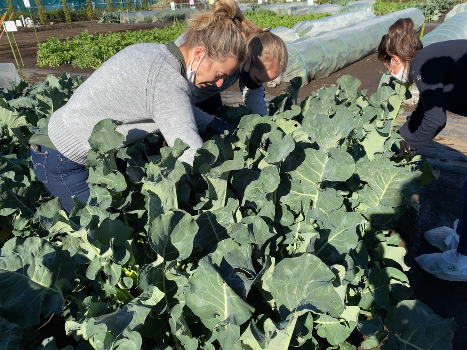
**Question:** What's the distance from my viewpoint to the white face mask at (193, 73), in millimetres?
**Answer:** 1506 millimetres

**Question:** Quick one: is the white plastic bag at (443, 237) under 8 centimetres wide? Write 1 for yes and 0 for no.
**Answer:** 0

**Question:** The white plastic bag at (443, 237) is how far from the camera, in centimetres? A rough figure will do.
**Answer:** 204 centimetres

